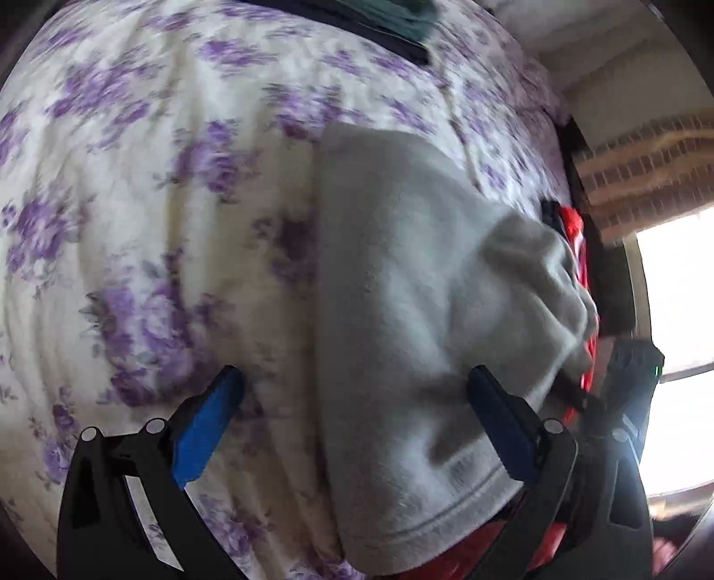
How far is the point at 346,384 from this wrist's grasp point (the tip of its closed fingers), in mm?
27

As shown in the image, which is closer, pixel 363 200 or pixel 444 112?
pixel 363 200

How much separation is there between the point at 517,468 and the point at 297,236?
0.443 feet

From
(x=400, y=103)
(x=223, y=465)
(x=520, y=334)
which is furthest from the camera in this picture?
(x=400, y=103)

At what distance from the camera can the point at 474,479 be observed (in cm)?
9.4

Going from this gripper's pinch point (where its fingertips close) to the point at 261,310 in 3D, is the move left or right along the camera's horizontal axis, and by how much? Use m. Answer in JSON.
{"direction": "left", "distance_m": 0.041}

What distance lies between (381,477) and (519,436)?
0.180ft

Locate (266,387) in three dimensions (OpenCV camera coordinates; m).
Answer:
(-0.039, 0.042, 0.111)

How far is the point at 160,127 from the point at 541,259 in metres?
0.22

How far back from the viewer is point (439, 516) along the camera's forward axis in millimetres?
87

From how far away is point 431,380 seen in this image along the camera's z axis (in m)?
0.10

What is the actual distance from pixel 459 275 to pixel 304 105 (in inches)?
5.67

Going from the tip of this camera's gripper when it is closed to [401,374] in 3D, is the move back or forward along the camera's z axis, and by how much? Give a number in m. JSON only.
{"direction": "back", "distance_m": 0.030}

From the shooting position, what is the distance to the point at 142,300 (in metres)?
0.09

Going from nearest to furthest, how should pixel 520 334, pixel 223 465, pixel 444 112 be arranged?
pixel 223 465 < pixel 520 334 < pixel 444 112

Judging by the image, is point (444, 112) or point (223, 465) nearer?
point (223, 465)

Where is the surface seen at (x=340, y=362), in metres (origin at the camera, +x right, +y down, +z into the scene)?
(-0.006, 0.028, 0.107)

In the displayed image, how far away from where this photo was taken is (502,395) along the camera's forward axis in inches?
3.32

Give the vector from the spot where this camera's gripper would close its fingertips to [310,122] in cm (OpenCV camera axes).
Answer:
(-2.8, -14.4, 1.8)

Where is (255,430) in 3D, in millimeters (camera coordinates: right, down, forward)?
(-44, 61, 104)

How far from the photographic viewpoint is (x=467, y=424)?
10.1cm

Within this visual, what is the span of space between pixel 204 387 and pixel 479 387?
114 mm

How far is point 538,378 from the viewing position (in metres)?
0.10

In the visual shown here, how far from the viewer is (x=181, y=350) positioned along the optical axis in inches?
3.75

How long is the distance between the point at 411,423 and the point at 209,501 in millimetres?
97

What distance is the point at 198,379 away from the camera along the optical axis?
0.10 metres

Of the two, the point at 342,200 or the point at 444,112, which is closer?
the point at 342,200
